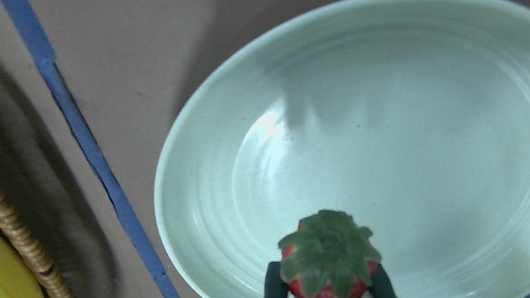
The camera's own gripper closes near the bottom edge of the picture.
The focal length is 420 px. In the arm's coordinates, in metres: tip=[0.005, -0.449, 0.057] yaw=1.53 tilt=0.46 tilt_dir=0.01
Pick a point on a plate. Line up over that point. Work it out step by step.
Plate: pixel (413, 111)
Where the gripper would land: (319, 195)
Offset right in the image: about 0.038 m
Offset up in the image: about 0.044 m
Image right, in the arm's axes = (cos(yaw), sin(yaw)) = (cos(1.53), sin(1.53)) = (0.041, 0.999)
Image up, in the arm's axes = (-sin(yaw), cos(yaw)) = (-0.999, 0.041)
Move = offset right * image right + offset up * image up = 0.038 * (0.041, 0.999) + 0.044 * (-0.999, 0.041) = (-0.042, 0.040) m
Target = tip + move = (0.005, -0.449) + (-0.042, 0.040) = (-0.037, -0.409) m
Distance to move = sqrt((-0.042)^2 + 0.040^2) = 0.058 m
Lined up already (within 0.02 m)? 0.058 >= 0.02, so no
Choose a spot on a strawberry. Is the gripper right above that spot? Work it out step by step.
Strawberry: pixel (330, 260)
Where the gripper would land: (319, 195)
Offset right in the image: about 0.000 m
Offset up in the image: about 0.023 m, ignoring height (the point only appears below the landing spot because of the viewpoint)
Image right, in the arm's axes = (cos(yaw), sin(yaw)) = (cos(1.53), sin(1.53)) = (0.041, 0.999)
Image up, in the arm's axes = (-sin(yaw), cos(yaw)) = (-0.999, 0.041)
Move = offset right * image right + offset up * image up = 0.000 * (0.041, 0.999) + 0.023 * (-0.999, 0.041) = (-0.023, 0.001) m
Target = tip + move = (0.005, -0.449) + (-0.023, 0.001) = (-0.018, -0.448) m
Distance to move = sqrt((-0.023)^2 + 0.001^2) = 0.023 m
Lined up (within 0.02 m)? 0.023 >= 0.02, so no
